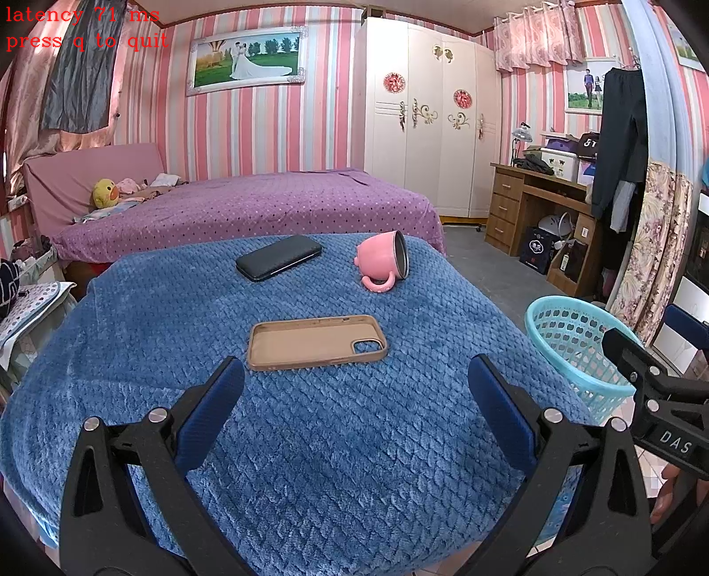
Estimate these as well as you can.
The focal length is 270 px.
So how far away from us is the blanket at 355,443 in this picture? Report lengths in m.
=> From where the picture was taken, the blanket at 355,443 is about 0.19 m away.
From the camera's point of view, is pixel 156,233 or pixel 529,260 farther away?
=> Between pixel 529,260 and pixel 156,233, the object deeper in the scene is pixel 529,260.
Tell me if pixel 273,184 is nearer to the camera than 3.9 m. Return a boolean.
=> true
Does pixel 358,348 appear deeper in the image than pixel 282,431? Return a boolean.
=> true
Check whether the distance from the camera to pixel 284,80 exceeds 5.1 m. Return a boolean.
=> false
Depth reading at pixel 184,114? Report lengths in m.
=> Pixel 184,114 sits 2.17 m from the camera.
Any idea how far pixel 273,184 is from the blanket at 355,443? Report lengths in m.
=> Between pixel 273,184 and the blanket at 355,443, the distance is 1.76 m.
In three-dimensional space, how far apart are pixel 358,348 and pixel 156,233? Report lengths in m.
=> Going straight from pixel 358,348 to pixel 156,233 covers 1.11 m.
